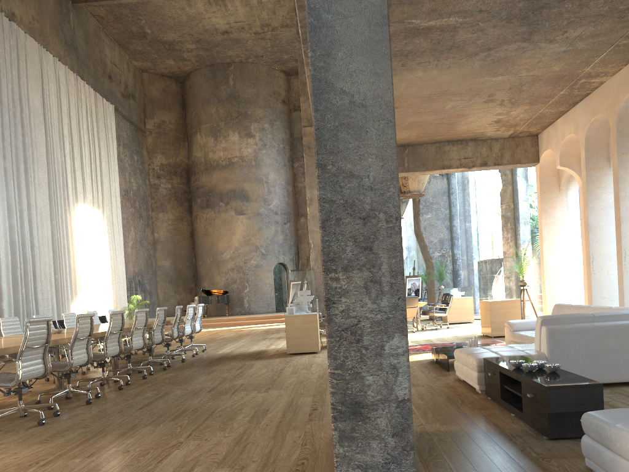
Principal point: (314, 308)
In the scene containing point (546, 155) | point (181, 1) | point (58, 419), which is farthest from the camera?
point (181, 1)

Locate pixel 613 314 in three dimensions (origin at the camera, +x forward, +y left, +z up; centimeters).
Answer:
(530, -293, -5)

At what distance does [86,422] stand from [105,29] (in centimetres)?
2005

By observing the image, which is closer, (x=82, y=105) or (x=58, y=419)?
(x=58, y=419)

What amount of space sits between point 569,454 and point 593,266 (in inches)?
244

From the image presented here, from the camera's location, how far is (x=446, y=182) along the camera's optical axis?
16.8 m

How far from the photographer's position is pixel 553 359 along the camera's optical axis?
5.22 m

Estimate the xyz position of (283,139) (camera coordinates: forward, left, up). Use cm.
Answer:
(2512, 144, 790)

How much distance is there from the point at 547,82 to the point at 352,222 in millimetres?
6237

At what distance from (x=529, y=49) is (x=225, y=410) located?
18.1 feet

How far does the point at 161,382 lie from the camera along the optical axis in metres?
7.41

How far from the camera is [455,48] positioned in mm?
6351

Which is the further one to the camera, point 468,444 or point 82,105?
point 82,105

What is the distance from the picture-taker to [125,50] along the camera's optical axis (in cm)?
2217

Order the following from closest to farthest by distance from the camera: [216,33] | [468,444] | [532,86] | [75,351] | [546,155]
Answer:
[468,444]
[75,351]
[532,86]
[546,155]
[216,33]

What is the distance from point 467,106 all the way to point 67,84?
45.2 feet

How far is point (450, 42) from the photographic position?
20.2 feet

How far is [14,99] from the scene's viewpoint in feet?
45.8

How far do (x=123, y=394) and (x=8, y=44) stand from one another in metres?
12.0

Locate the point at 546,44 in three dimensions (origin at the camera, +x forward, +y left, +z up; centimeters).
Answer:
(639, -275, 313)

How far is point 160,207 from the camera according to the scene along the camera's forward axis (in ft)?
81.0

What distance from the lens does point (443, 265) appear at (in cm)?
1691

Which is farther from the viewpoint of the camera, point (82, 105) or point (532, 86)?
point (82, 105)
